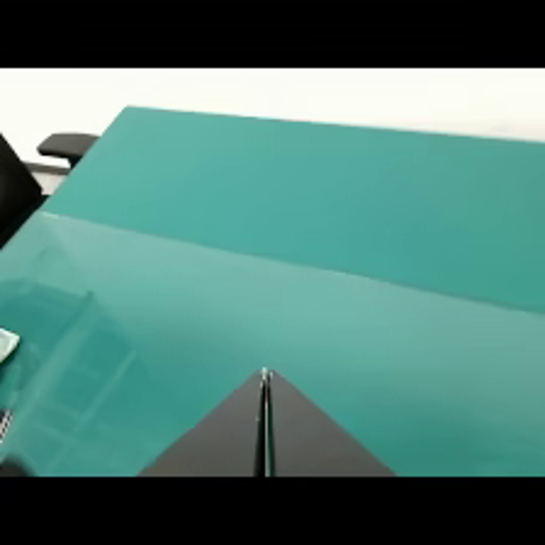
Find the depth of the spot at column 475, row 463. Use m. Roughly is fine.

0.57

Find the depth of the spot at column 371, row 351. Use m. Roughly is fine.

0.68

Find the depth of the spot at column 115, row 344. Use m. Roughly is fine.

0.80

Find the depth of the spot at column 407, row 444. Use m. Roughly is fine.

0.60

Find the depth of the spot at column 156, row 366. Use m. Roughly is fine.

0.75

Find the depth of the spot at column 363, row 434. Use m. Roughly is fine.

0.61

